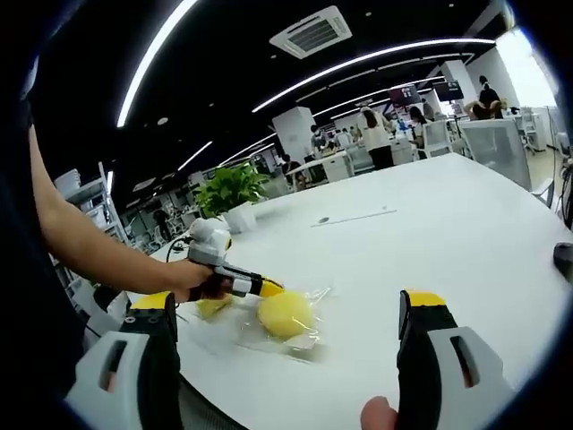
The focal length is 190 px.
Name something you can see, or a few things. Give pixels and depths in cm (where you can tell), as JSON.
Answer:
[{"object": "yellow block", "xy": [284, 313], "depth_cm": 25.0}, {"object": "potted plant", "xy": [230, 193], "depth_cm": 81.8}, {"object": "clear wrap", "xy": [309, 346]}]

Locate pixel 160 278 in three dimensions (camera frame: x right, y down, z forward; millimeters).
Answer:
(-199, 104, 234)

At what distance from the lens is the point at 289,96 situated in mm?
4385

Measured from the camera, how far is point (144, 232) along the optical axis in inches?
178.58

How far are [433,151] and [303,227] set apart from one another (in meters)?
2.321

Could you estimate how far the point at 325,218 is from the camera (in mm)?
665

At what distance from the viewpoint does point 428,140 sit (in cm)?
179.9

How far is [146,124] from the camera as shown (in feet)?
7.943

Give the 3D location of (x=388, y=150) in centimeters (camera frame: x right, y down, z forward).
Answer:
(144.6, -87.9, 235.1)

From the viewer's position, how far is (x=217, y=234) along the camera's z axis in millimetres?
301

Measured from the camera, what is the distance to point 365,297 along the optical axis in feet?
0.868

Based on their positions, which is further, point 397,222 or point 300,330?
point 397,222

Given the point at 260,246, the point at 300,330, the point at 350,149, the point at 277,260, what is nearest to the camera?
the point at 300,330

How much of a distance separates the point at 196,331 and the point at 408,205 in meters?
0.643

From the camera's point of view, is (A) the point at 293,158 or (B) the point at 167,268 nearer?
(B) the point at 167,268

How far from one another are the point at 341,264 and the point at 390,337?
20.9 cm

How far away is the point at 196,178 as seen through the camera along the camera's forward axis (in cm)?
530.1

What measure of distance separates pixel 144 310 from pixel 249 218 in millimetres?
853
